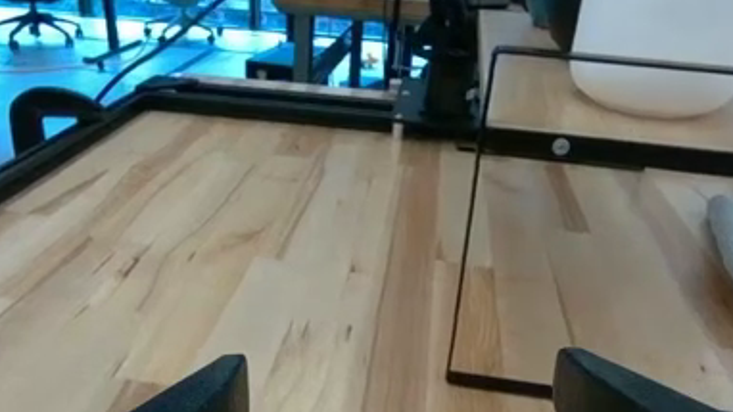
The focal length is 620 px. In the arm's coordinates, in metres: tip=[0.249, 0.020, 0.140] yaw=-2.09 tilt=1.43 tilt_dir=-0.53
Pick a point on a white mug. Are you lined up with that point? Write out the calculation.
White mug: pixel (674, 16)
Where the gripper would land, going straight down: below the picture
Offset right in the picture ≈ 0.141 m
Offset up in the picture ≈ 0.220 m
Picture right, in the arm's axes = (cos(yaw), sin(yaw)) = (cos(-2.09), sin(-2.09)) = (-0.496, -0.868)
Picture up, in the arm's axes = (-sin(yaw), cos(yaw)) = (0.868, -0.496)
Move = offset right * picture right + offset up * picture up = 0.141 * (-0.496, -0.868) + 0.220 * (0.868, -0.496) = (0.121, -0.232) m
New position = tip + move = (0.249, 0.020) + (0.121, -0.232) = (0.370, -0.212) m
Length of the move = sqrt(0.121^2 + (-0.232)^2) = 0.262 m
Lined up (within 0.02 m)? 0.262 >= 0.02, so no
